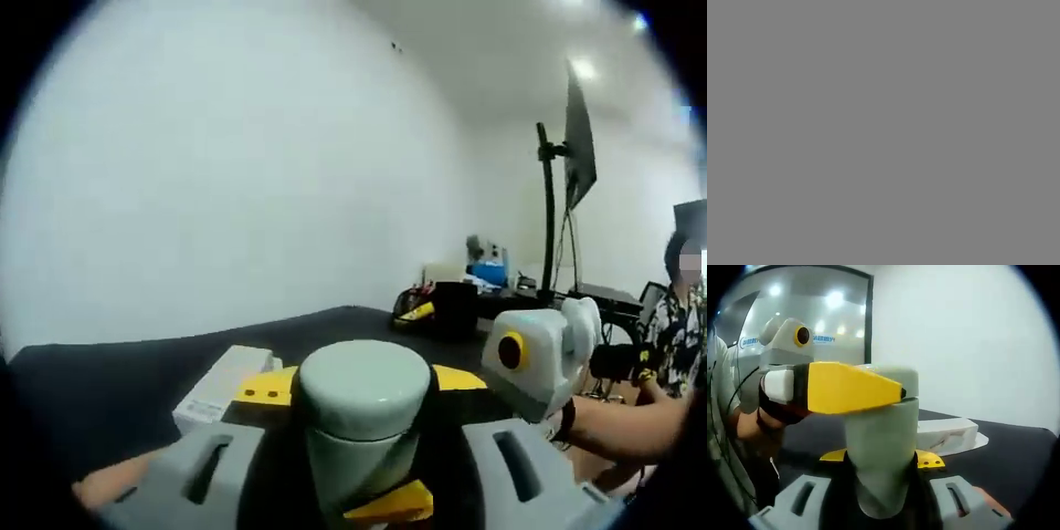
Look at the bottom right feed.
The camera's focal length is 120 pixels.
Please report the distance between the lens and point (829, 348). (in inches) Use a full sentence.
Point (829, 348) lies at roughly 31.2 in from the camera.
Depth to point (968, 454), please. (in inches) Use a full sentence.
As far as I can tell, point (968, 454) is 7.5 in from the camera.
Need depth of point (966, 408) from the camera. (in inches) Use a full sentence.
The distance between the lens and point (966, 408) is 18.1 in.
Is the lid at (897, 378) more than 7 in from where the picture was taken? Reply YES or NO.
NO.
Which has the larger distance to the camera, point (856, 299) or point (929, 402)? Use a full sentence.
Looking at point (856, 299) and point (929, 402), the one further back is point (856, 299).
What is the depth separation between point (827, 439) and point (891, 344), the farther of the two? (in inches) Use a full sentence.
Point (891, 344) is more remote from the camera than point (827, 439) by 20.1 in.
